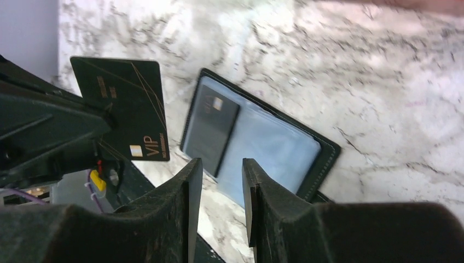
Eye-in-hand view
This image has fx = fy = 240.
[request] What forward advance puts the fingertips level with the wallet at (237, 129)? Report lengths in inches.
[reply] Approximately 2.5 inches.
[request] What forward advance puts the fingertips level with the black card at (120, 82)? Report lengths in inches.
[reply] Approximately 1.6 inches.
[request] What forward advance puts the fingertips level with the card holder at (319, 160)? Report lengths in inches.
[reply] Approximately 0.7 inches.
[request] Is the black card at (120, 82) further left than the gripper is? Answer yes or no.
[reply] yes
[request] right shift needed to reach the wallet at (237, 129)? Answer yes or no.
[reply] yes
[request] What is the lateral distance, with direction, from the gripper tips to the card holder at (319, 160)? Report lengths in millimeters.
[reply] 72 millimeters right or so.
